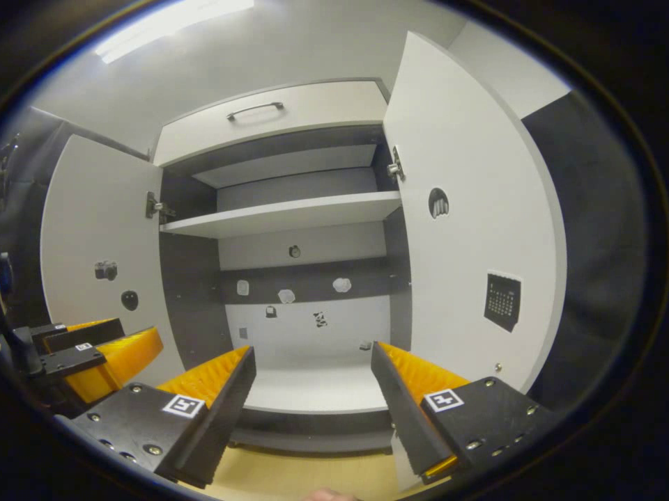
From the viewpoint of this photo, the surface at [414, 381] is 9 centimeters away.
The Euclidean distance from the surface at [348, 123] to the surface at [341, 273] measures 40 centimeters.
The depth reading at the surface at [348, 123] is 35 centimeters.
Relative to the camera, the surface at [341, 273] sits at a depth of 58 centimeters.
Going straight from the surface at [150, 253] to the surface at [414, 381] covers 44 centimeters.
